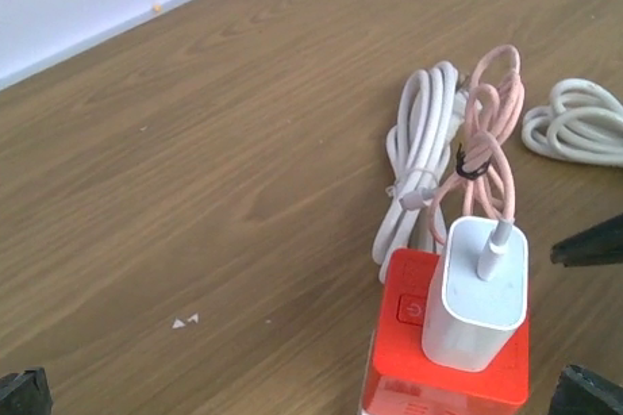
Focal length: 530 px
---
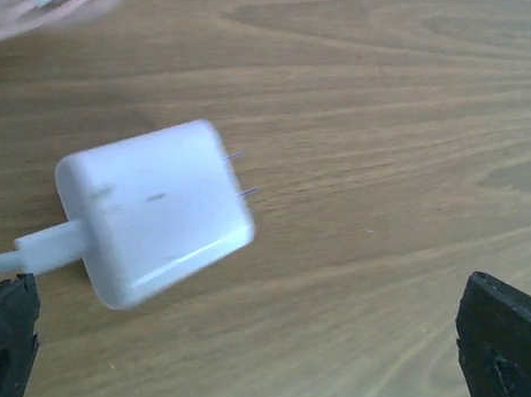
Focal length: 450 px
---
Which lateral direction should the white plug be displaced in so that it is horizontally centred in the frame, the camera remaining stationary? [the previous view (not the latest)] left
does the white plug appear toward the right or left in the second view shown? left
